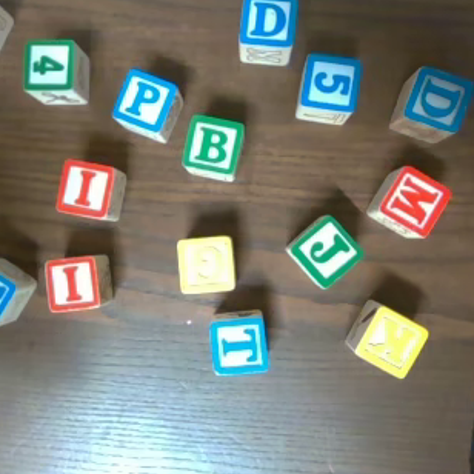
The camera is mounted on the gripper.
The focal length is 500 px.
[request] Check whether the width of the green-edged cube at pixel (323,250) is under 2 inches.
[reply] Yes.
